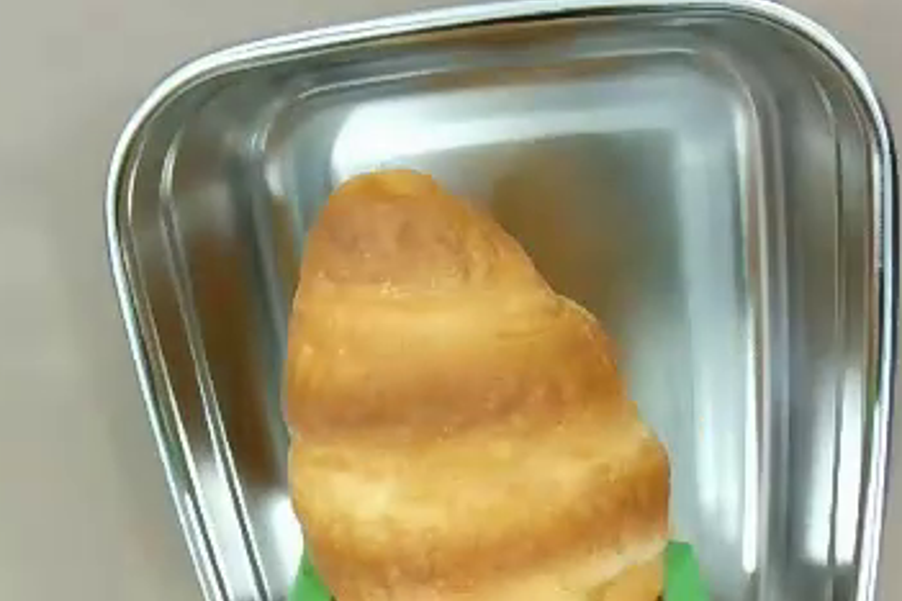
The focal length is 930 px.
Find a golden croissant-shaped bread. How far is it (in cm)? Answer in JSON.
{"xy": [479, 473], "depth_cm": 11.0}
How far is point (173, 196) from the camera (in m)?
0.157
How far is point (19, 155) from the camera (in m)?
0.201
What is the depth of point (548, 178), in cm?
19.2
